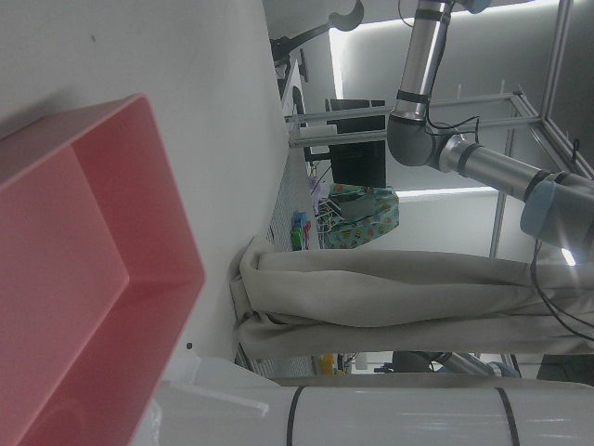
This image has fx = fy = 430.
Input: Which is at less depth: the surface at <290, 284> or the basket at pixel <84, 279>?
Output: basket at pixel <84, 279>
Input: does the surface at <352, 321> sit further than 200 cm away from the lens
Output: no
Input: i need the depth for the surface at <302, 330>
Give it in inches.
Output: 36.2
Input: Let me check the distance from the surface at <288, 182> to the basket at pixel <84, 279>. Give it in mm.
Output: 1183
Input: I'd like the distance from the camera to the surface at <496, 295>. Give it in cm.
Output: 90.0
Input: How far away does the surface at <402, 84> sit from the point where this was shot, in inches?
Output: 42.0
